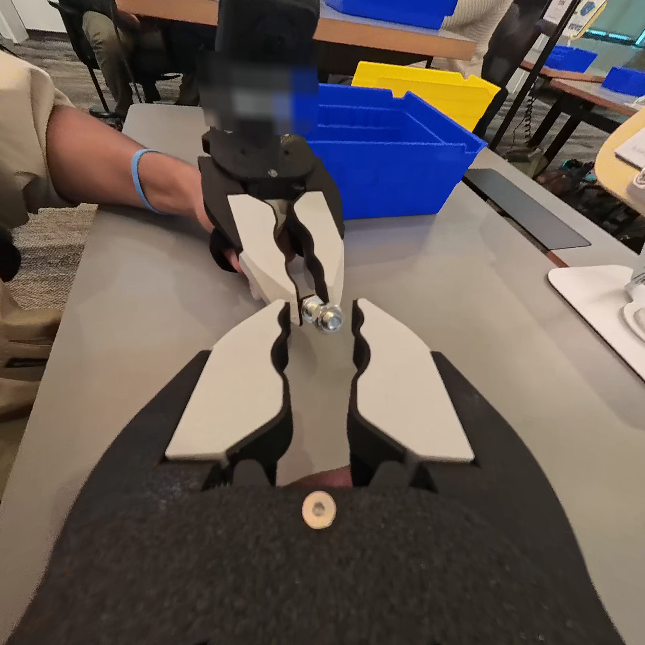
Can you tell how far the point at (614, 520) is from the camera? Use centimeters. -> Roughly 19.4 cm from the viewpoint.
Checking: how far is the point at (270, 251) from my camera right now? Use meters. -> The point at (270, 251) sits about 0.168 m away.
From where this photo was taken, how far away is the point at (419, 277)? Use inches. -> 13.0 in, roughly.
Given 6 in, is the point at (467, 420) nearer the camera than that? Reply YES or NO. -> YES.
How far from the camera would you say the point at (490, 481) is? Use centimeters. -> Looks like 5.7 cm.
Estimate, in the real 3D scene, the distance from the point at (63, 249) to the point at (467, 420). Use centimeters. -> I get 177.4 cm.
